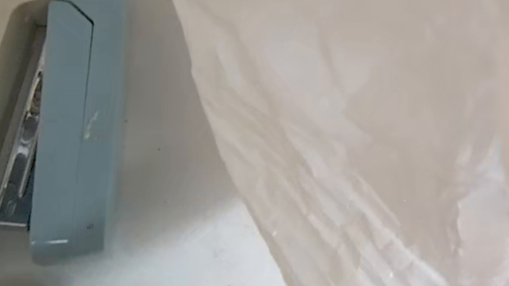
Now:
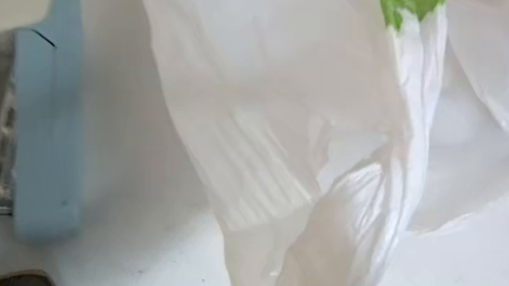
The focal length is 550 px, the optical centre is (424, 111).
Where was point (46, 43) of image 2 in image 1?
[82, 18]
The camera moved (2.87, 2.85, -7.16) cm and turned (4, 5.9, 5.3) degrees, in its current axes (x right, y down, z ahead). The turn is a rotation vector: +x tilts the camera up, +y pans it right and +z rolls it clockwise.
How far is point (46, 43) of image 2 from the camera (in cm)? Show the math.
Same point in image 1: (82, 18)
Lens distortion: small
With the camera's turn undone = (82, 18) rotated by (-4, -5.9, -5.3) degrees = (-5, 88)
Shift in x = -5 − 46 = -51 px
Pixels from centre = -5 − 424 = -429 px
Depth = (focal length × move right − pixels from centre × move ahead) ÷ shift = (550 × 2.87 − (-429) × (-7.16)) ÷ (-51) = (1578.5 − 3071.64) ÷ (-51) = -1493.14 ÷ (-51) = 29.3 cm
